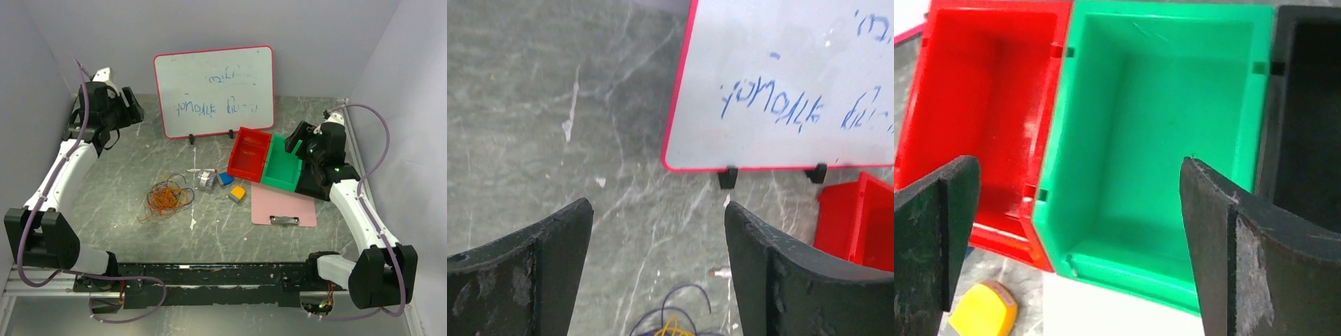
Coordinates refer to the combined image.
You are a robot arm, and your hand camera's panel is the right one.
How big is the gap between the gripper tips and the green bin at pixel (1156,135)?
0.186 m in a straight line.
